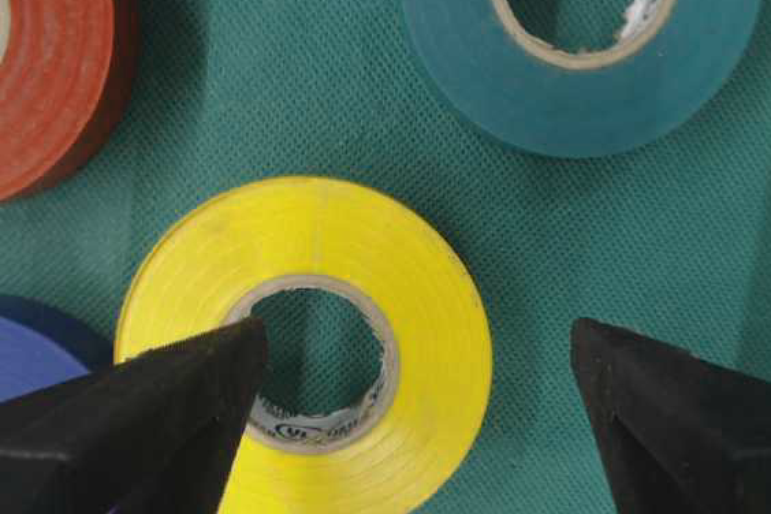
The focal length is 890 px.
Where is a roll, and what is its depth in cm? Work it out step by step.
Pixel: (551, 101)
Edge pixels: (423, 63), (736, 63)
Apparent span = 736 − 423 = 313 px
True span ≈ 5.9 cm
Distance from the camera = focal length × true span ÷ apparent span = 890 × 5.9 ÷ 313 = 16.8 cm
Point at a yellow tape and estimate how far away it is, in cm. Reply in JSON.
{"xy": [320, 231], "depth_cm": 17.0}
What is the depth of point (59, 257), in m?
0.185
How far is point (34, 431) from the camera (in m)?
0.094
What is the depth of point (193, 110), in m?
0.182
